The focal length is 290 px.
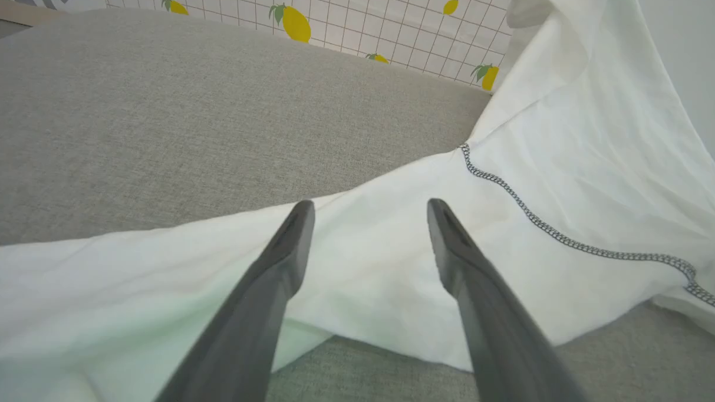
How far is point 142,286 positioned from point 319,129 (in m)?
0.142

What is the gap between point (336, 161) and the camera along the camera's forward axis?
0.629 feet

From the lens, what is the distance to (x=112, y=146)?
166 millimetres

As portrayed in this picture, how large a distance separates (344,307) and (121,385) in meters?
0.085

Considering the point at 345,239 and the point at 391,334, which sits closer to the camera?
the point at 391,334

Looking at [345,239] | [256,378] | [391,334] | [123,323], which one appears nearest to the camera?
[256,378]

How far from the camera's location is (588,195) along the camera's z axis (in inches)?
8.31

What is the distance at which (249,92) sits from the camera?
8.92 inches

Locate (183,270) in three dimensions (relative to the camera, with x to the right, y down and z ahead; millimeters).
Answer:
(-74, 30, 124)

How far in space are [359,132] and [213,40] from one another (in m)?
0.199

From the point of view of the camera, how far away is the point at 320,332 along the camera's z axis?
0.406 feet

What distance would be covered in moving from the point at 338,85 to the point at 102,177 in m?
0.191

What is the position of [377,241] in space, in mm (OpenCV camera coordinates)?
(11, 22, 156)

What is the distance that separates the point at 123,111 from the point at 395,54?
757mm

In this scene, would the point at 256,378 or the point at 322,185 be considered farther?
the point at 322,185

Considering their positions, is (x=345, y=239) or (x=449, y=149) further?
(x=449, y=149)

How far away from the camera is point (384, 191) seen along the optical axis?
0.549ft

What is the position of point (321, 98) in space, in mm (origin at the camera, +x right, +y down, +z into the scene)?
(-31, -88, 242)

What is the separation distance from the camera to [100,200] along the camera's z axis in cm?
14.2

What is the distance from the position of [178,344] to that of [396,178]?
131 mm

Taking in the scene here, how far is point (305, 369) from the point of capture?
0.116 meters

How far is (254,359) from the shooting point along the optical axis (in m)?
0.062

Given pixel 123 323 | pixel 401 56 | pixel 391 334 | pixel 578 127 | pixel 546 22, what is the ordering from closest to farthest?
1. pixel 123 323
2. pixel 391 334
3. pixel 546 22
4. pixel 578 127
5. pixel 401 56
